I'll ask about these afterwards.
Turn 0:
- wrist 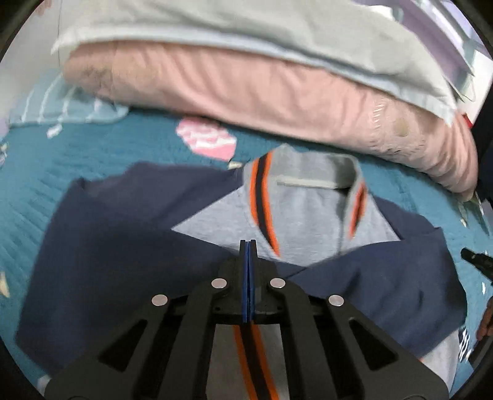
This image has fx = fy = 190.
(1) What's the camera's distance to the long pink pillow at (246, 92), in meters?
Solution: about 0.210 m
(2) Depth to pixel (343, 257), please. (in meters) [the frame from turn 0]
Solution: about 0.138 m
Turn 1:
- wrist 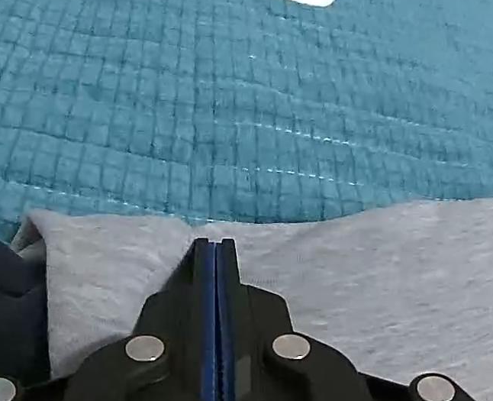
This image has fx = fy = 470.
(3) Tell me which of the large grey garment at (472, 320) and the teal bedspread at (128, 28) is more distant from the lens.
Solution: the teal bedspread
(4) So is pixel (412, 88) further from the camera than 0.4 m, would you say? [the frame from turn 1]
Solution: no
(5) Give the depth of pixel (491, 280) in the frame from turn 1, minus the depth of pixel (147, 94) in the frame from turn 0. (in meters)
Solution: -0.068 m
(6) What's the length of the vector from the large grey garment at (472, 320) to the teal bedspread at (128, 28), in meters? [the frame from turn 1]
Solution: about 0.161 m
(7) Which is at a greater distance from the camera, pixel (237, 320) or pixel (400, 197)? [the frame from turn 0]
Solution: pixel (400, 197)
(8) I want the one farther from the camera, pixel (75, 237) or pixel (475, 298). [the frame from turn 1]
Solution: pixel (475, 298)
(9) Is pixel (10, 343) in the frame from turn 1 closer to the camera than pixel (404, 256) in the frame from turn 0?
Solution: yes
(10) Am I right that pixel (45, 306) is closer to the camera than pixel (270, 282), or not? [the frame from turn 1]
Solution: yes
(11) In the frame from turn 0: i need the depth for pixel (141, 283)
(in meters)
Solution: about 0.105 m
